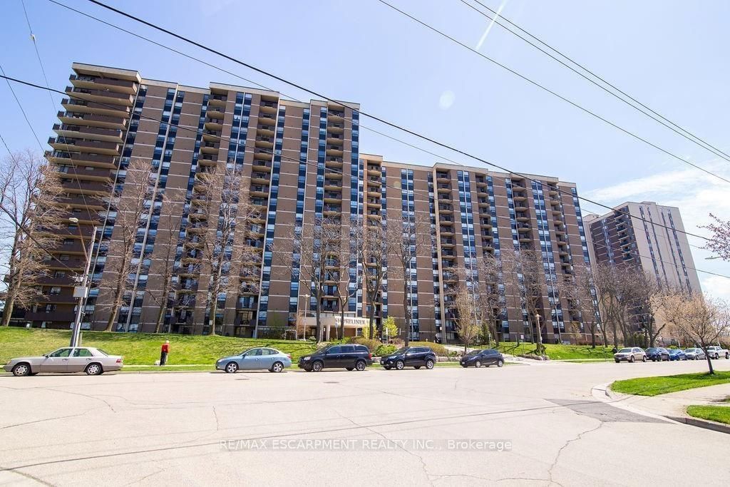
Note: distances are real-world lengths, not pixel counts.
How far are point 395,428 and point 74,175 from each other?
70817 millimetres

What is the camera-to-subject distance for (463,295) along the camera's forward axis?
4956cm

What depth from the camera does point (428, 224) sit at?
174ft

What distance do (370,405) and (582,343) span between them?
255 ft

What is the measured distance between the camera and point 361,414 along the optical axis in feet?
26.8

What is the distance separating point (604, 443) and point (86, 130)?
7901 cm

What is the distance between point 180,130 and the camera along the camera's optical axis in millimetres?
61906

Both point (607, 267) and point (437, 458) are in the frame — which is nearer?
point (437, 458)

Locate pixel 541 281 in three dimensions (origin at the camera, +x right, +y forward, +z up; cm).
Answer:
(2796, 5412, -599)

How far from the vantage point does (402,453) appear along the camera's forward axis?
17.7ft

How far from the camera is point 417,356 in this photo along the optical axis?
1004 inches

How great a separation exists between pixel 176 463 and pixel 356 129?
7169cm

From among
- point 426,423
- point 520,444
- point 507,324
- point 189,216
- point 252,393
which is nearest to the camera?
point 520,444

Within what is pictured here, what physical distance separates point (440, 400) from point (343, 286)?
161ft

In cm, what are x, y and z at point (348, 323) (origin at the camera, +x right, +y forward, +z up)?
(-251, 5119, -1197)

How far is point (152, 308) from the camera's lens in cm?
5225

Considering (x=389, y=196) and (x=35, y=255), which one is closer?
(x=35, y=255)

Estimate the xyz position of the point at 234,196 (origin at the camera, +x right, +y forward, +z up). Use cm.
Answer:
(-1533, 4025, 554)

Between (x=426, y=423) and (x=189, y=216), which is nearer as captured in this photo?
(x=426, y=423)

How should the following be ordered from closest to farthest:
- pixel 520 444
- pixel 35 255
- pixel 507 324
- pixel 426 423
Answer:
1. pixel 520 444
2. pixel 426 423
3. pixel 35 255
4. pixel 507 324

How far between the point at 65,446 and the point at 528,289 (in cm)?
5529

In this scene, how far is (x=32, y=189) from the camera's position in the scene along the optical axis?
32.6 metres

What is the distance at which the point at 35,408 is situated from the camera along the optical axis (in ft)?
26.8
